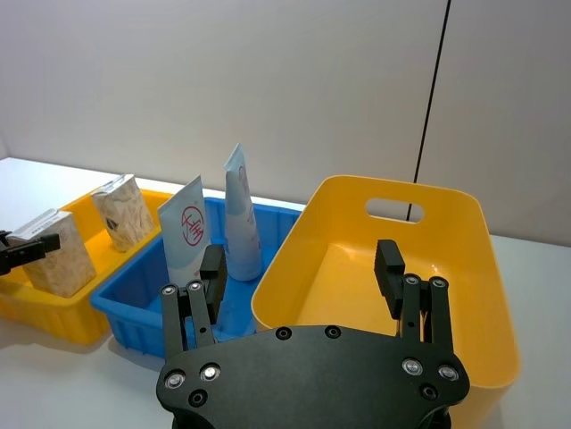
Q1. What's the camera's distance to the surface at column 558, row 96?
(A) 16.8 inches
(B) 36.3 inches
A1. A

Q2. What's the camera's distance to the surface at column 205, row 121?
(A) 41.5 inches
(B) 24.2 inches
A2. B

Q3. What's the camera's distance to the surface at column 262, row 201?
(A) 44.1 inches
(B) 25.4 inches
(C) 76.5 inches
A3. B

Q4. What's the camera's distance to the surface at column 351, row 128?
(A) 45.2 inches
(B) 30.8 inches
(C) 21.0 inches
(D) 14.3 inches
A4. C

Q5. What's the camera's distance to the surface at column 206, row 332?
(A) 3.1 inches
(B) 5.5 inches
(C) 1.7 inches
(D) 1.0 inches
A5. B

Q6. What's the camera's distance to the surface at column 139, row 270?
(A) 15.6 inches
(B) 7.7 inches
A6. A

